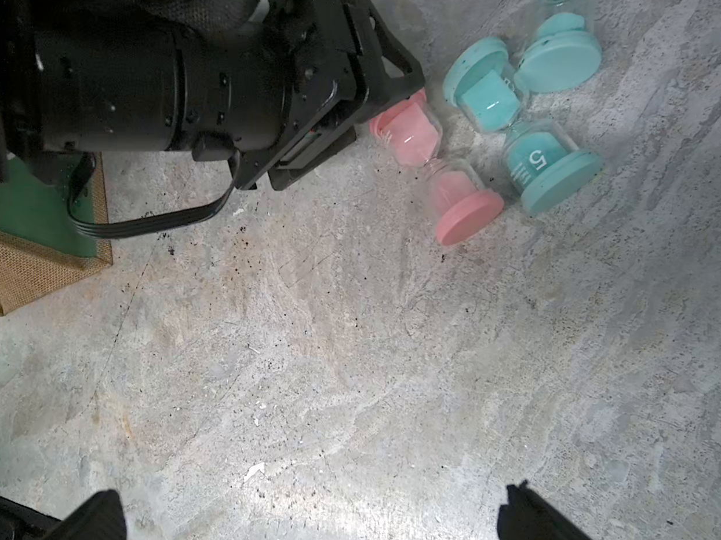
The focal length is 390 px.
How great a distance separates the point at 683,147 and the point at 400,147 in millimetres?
163

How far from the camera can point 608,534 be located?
237 mm

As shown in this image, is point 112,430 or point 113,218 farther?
point 113,218

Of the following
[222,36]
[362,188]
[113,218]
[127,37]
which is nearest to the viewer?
[127,37]

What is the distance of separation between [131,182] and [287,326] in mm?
236

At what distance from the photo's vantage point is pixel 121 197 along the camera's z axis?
38.6cm

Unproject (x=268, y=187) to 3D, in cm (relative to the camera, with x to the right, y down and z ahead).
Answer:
(-8.2, -6.7, 33.9)

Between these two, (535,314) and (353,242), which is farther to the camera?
(353,242)

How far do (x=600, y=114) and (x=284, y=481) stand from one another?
32.1 centimetres

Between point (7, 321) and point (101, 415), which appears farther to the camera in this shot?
point (7, 321)

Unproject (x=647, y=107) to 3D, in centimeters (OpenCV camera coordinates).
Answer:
(17.3, -9.3, 27.6)

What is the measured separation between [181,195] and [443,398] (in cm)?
28.9

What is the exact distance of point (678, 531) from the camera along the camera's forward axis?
0.231 meters

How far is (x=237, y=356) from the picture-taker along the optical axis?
0.317 meters

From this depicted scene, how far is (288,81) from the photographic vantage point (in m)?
0.188

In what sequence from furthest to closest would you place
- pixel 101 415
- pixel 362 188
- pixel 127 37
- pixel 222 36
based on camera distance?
pixel 101 415 > pixel 362 188 > pixel 222 36 > pixel 127 37

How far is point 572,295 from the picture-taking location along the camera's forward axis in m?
0.266

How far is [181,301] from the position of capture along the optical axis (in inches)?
13.46

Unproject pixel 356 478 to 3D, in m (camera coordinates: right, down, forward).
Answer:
(-0.004, 0.139, 0.275)

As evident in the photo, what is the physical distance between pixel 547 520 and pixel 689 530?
0.215 metres

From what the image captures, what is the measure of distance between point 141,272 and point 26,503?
0.260 m

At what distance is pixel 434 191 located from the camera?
0.936ft

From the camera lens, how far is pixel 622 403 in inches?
9.75
